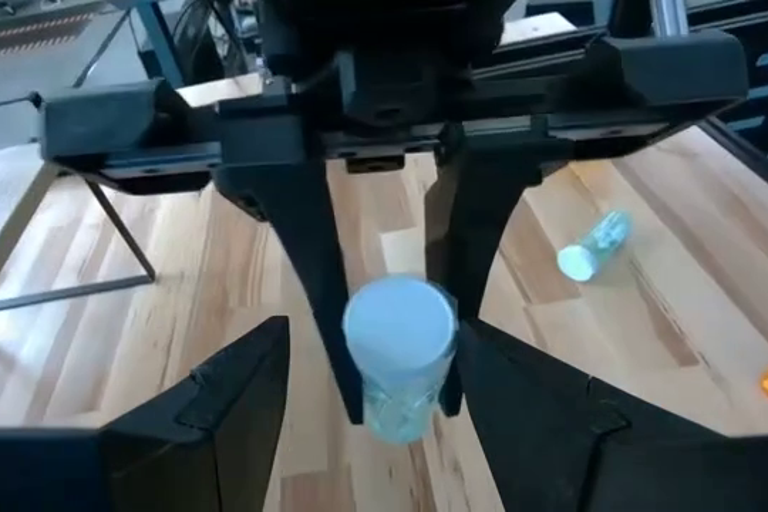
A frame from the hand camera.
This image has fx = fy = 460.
fingertips to the white cap at pixel (579, 263) along approach axis:
21 centimeters
sideways offset of the white cap at pixel (579, 263) from fingertips:
right: 16 centimeters
